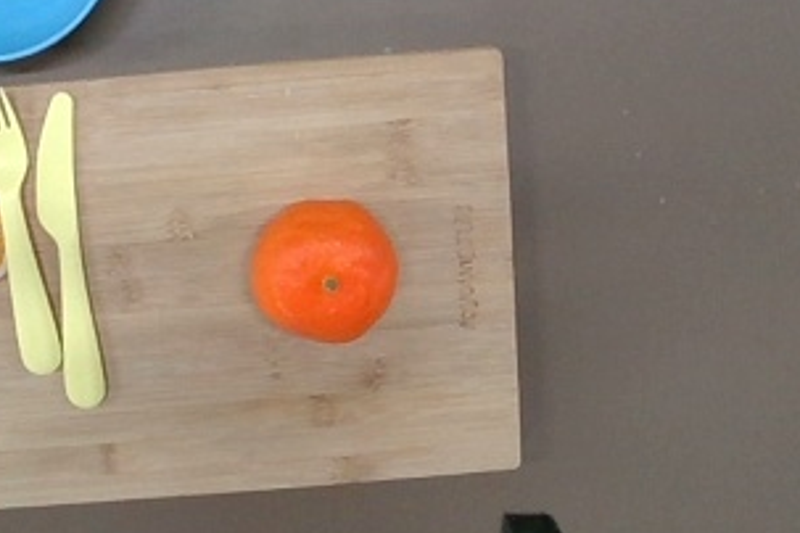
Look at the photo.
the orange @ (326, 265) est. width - 2.8 inches
